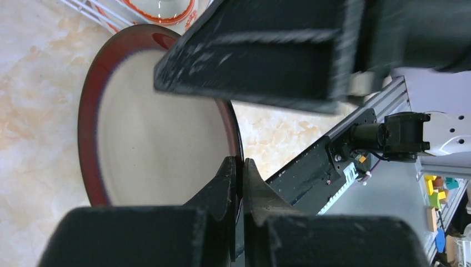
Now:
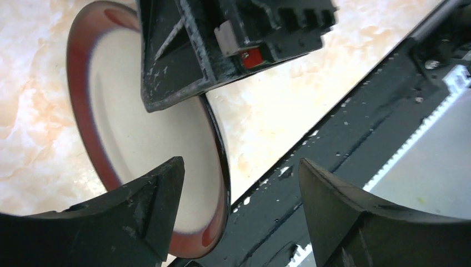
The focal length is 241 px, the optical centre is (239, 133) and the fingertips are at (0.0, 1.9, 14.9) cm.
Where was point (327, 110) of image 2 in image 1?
[268, 177]
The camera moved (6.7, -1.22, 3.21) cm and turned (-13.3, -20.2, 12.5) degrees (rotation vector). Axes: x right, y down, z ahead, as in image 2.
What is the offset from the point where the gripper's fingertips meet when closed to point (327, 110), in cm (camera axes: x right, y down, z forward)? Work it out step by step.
Same point in image 1: (268, 177)
Lens distortion: small
Corrected for the turn = (268, 177) rotated by (13.3, 20.2, -12.5) degrees = (365, 104)
Parallax in x = 365 - 327 = 38 px
Pixels from centre = 365 - 239 = 126 px
Depth = (focal length * move right - pixels from centre * move ahead) / parallax = (241 * 6.7 - 126 * 3.21) / 38 = (1614.7 - 404.46) / 38 = 1210.24 / 38 = 31.8 cm
Right of the camera = (x - centre x) * depth / focal length = (327 - 239) * 31.8 / 241 = 11.6 cm
Down from the camera = (y - centre y) * depth / focal length = (110 - 133) * 31.8 / 241 = -3.0 cm
Offset = (right, down, depth) - fingertips = (11.6, -3.0, 31.8) - (0.0, 1.9, 14.9) = (11.6, -4.9, 16.9) cm
Between the fingers? no
